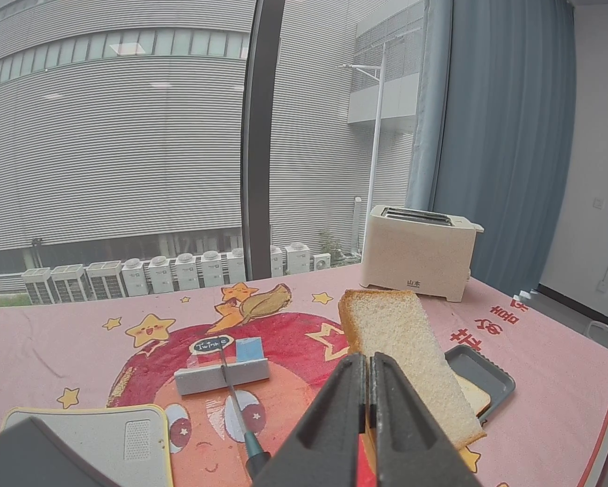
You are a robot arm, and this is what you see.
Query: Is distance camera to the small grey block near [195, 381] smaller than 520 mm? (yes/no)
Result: yes
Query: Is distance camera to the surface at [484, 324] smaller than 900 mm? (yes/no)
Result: yes
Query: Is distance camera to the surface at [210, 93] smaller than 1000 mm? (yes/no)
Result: yes
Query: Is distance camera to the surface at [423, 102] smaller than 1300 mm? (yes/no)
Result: yes
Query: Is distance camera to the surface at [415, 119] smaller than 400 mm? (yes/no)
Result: no
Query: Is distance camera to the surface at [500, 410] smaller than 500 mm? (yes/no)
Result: yes
